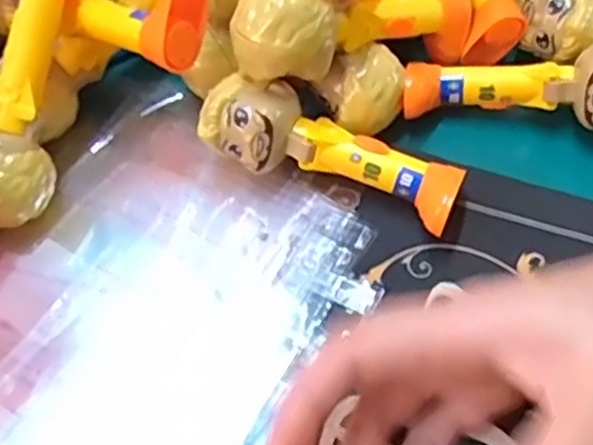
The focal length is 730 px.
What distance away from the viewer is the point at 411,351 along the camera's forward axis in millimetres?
221

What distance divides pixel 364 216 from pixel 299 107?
0.194 ft

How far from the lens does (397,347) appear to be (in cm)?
22.2

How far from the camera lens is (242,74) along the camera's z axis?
0.328 metres

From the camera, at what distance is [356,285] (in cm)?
31.6

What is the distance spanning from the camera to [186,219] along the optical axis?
33.7 cm

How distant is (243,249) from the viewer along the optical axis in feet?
1.079

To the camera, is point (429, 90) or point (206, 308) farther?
point (429, 90)

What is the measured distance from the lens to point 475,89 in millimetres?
352

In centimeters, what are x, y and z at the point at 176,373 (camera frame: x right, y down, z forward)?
(-4.8, 6.1, 29.7)

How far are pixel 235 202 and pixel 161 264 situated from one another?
1.78 inches

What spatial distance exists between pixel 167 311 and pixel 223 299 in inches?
0.94

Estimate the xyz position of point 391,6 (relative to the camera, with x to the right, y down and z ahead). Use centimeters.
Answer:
(4.5, -10.3, 34.7)

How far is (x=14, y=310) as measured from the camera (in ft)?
1.059

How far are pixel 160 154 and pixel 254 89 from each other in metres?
0.069

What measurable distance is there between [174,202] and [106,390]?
3.61 inches

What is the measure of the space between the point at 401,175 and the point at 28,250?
0.566ft

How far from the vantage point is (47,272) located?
33.1 centimetres

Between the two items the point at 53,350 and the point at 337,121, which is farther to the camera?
the point at 337,121

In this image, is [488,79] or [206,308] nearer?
[206,308]

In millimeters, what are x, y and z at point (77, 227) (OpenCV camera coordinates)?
(-101, 3, 344)
